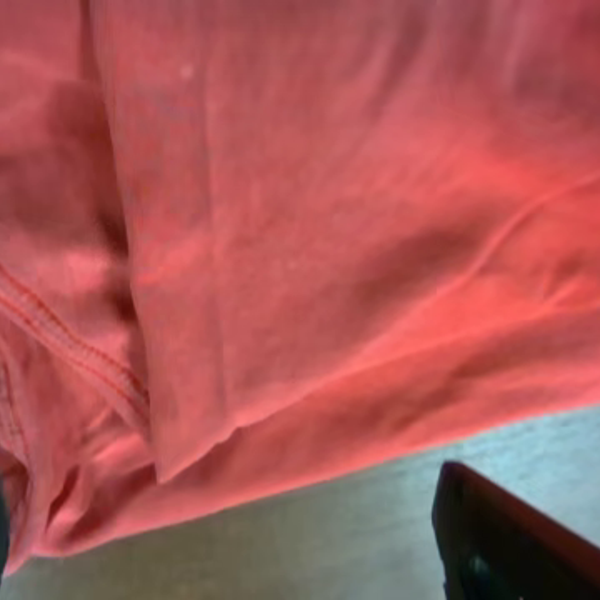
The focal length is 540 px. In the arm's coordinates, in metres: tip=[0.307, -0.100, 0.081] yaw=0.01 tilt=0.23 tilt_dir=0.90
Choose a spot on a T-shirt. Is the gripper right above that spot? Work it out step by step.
T-shirt: pixel (325, 234)
Where the gripper would land: (189, 351)
Gap right in the image ≈ 0.040 m
Gap up in the image ≈ 0.034 m
Image right, in the arm's axes = (cos(yaw), sin(yaw)) = (cos(0.01), sin(0.01)) = (1.000, 0.010)
Image up, in the arm's axes = (-sin(yaw), cos(yaw)) = (-0.010, 1.000)
Move = gap right · image right + gap up · image up = 0.040 · (1.000, 0.010) + 0.034 · (-0.010, 1.000) = (0.040, 0.034) m
Goal = tip + move = (0.307, -0.100) + (0.040, 0.034) = (0.347, -0.066) m
Length of the move = √(0.040² + 0.034²) = 0.052 m
Lined up (within 0.02 m)? 0.052 ≥ 0.02, so no
